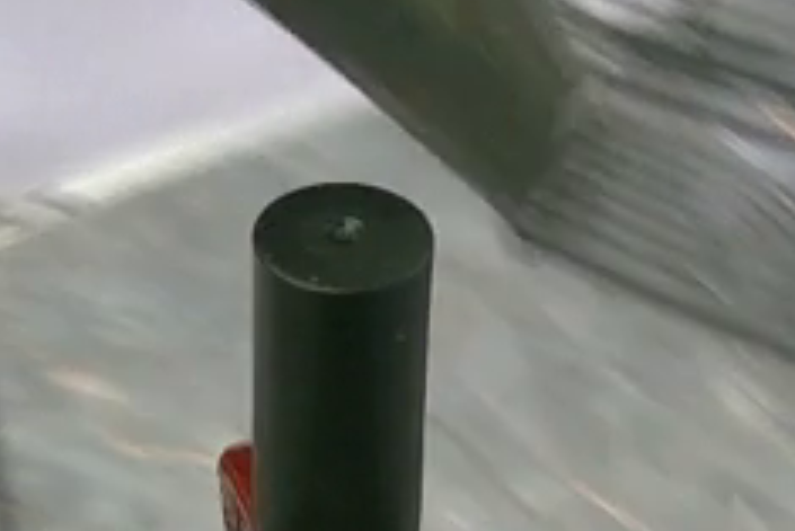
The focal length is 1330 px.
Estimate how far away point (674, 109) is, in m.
0.757
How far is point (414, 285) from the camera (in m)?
0.103
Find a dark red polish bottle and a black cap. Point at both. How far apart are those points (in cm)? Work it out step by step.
Dark red polish bottle: pixel (323, 498), depth ≈ 11.5 cm
Black cap: pixel (339, 245), depth ≈ 10.4 cm
Offset in the image plane ≈ 2.1 cm
Depth offset = 11.5 − 10.4 = 1.1 cm
Distance = √(offset in the image plane² + depth offset²) = √(2.1² + 1.1²) = 2.4 cm
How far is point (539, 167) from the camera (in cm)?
11.7
